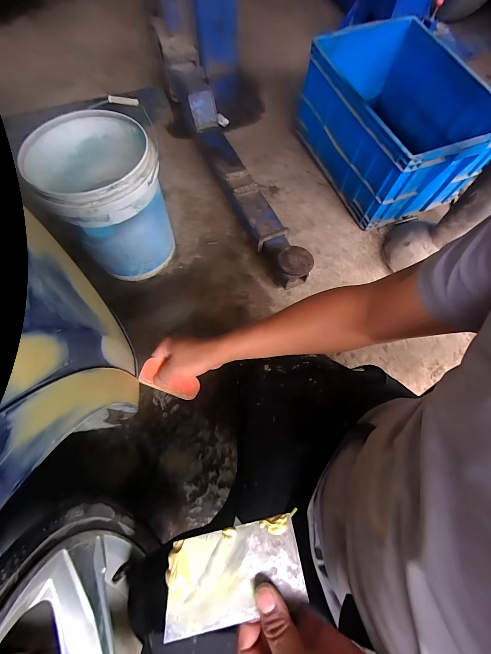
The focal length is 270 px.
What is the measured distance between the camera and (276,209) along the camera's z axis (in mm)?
1012

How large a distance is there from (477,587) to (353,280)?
83.2 centimetres

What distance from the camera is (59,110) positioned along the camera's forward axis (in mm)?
1205

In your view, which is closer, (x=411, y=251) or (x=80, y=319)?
(x=80, y=319)

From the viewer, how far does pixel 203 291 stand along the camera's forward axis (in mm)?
895

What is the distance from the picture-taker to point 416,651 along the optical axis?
20.1 cm

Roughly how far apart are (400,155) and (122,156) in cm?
77.1

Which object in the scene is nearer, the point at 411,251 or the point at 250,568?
the point at 250,568

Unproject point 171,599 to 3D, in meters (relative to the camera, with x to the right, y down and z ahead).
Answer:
(-0.066, 0.242, 0.244)

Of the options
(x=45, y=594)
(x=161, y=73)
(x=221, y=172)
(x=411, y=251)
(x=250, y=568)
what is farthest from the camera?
(x=161, y=73)

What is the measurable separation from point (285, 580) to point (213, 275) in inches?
31.26

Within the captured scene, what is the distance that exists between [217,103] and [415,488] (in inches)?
56.06

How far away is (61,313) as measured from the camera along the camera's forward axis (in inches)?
9.76

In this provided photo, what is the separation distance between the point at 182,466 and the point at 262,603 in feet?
1.67

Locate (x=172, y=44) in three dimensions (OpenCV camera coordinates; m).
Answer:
(-0.271, -1.054, 1.023)

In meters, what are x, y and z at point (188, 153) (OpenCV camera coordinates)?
(-0.227, -0.695, 1.101)

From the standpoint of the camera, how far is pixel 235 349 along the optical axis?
41.8 cm

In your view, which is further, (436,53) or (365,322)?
(436,53)

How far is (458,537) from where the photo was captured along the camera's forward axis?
0.19m

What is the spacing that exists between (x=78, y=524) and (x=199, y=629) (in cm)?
24.8

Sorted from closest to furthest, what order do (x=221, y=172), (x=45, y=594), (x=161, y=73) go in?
(x=45, y=594) → (x=221, y=172) → (x=161, y=73)

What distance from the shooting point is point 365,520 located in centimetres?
26.6

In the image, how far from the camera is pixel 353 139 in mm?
859
